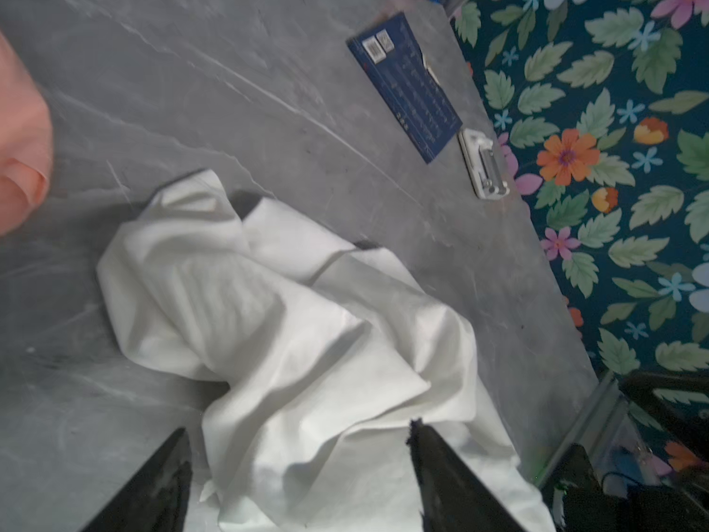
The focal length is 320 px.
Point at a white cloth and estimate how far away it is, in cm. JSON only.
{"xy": [254, 302], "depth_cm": 17.3}
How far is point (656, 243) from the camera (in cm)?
50.8
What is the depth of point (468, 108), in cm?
57.1
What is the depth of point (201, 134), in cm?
28.2
